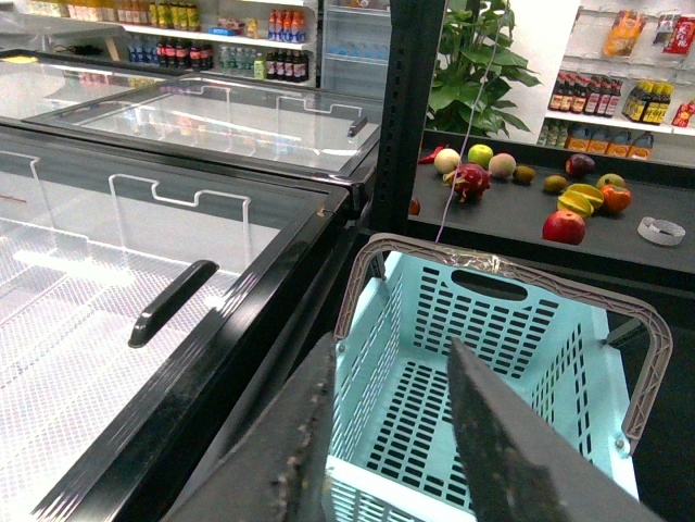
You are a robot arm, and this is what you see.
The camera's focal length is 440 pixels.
[request] Which is nearer in depth, the spot at pixel (555, 483) or the spot at pixel (171, 189)?
[reply] The spot at pixel (555, 483)
[request] How distant is the spot at pixel (555, 483) from the spot at pixel (403, 197)? No need to be exact. Say it as you would aloud.
[reply] Eighty-nine centimetres
[request] How far apart are the spot at pixel (399, 340) and the spot at pixel (580, 489) in real space, point to point? No need to be exact. Say it as you would aloud.
[reply] Sixty-five centimetres
[request] Who's closer to the camera, the spot at pixel (551, 390) or the spot at pixel (130, 484)?
[reply] The spot at pixel (130, 484)
[request] Determine whether the spot at pixel (580, 489) is positioned at a distance of less than 4 centimetres from the camera.
[reply] Nope
[request] What's farther from the viewpoint: the spot at pixel (399, 340) or the spot at pixel (403, 197)?
[reply] The spot at pixel (403, 197)
